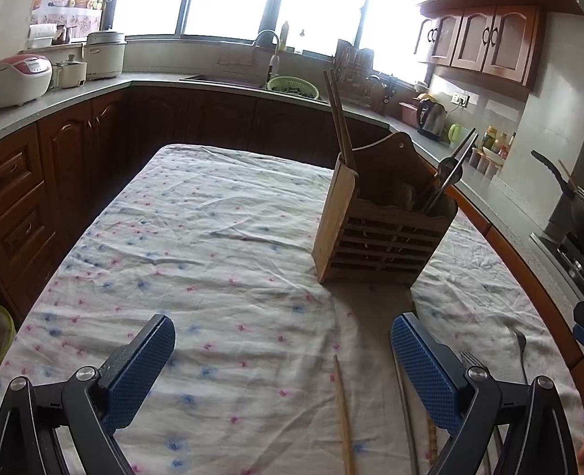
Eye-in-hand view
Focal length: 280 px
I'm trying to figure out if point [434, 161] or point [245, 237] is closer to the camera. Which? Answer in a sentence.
Point [434, 161] and point [245, 237] differ in depth, and the closer of them is point [245, 237].
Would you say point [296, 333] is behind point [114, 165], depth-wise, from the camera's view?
No
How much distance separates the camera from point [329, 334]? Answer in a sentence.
The depth of point [329, 334] is 27.3 cm.
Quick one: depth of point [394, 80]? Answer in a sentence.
Relative to the camera, point [394, 80] sits at a depth of 150.9 cm.
